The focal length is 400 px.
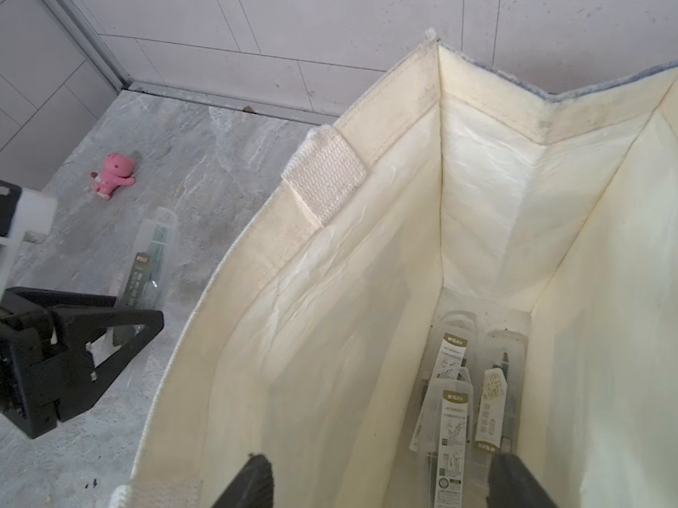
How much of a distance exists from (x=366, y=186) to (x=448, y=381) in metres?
0.241

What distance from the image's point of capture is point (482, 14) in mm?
395

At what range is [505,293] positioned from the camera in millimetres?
363

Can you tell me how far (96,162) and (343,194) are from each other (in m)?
0.625

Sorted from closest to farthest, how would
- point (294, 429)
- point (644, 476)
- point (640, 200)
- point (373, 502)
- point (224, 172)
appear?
1. point (644, 476)
2. point (640, 200)
3. point (294, 429)
4. point (373, 502)
5. point (224, 172)

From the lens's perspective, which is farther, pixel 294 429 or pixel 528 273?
pixel 528 273

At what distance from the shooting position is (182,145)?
662mm

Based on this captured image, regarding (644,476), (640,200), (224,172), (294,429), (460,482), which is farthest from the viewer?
(224,172)

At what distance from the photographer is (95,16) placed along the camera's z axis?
0.660m

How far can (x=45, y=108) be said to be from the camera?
704 millimetres

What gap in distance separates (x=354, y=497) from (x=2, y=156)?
0.706 metres

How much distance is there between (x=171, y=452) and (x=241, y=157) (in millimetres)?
513

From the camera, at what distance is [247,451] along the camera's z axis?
210mm

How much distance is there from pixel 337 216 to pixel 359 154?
33 mm

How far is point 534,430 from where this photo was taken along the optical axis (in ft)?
1.074

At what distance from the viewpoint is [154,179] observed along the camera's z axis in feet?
2.108

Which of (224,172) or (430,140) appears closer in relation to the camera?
(430,140)

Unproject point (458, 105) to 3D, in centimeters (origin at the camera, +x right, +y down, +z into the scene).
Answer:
(6.8, -7.8, 21.9)

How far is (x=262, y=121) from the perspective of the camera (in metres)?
0.643

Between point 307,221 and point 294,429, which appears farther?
point 294,429

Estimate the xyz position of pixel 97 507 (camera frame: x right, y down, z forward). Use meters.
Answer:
(-0.243, 0.240, 0.446)

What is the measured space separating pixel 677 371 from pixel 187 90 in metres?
0.757

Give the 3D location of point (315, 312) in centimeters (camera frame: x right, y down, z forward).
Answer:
(-1.3, 3.2, 24.2)
